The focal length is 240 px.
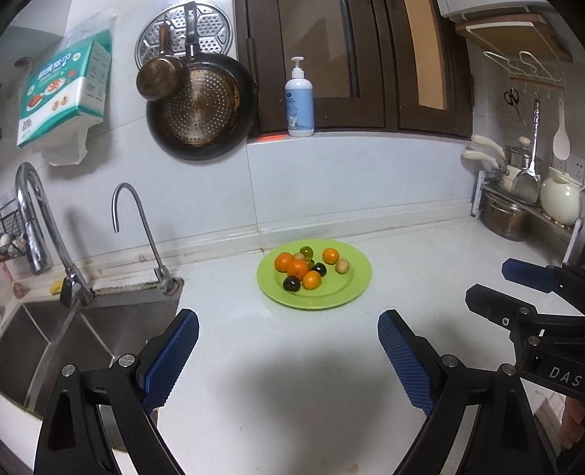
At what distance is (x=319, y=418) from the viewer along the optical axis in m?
0.213

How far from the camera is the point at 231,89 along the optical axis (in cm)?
35.7

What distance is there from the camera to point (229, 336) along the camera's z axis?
33.3cm

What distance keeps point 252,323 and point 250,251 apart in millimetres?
223

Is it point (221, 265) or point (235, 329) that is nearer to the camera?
point (235, 329)

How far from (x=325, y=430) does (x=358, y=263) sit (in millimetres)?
315

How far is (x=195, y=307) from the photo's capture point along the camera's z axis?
395 millimetres

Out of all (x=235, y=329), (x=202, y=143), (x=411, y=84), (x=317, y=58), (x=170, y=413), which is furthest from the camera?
(x=411, y=84)

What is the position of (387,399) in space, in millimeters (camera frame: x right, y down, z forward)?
(116, 194, 221)

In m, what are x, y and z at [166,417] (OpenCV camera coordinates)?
(-0.159, 0.227, 0.205)

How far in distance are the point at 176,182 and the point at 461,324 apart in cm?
60.7

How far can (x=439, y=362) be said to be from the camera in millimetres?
66

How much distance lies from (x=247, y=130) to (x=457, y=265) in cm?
53.0

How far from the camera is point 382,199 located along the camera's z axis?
57.5 centimetres

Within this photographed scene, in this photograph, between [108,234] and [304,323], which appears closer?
[304,323]

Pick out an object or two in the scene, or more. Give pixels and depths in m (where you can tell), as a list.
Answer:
- green plate (345, 293): 0.383 m
- soap bottle (300, 100): 0.435 m
- steel sink (79, 340)

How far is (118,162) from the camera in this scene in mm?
400

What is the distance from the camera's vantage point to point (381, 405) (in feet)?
0.705
